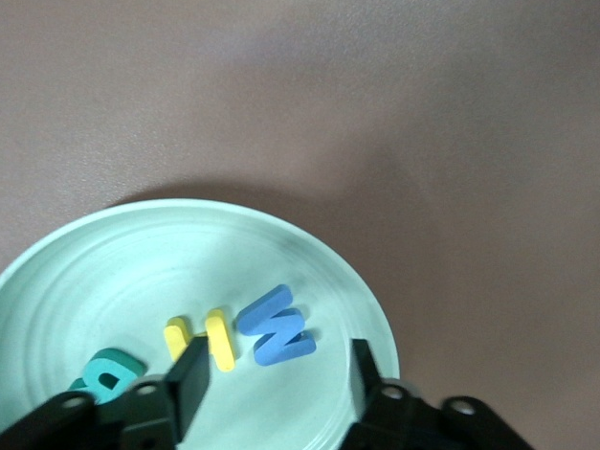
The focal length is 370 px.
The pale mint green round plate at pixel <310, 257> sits 171 mm from the camera.
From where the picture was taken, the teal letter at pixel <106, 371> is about 184 mm away.
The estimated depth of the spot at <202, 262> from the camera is 181 mm.
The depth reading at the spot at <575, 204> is 199 mm.
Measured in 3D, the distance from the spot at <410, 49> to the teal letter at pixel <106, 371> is 214 mm.
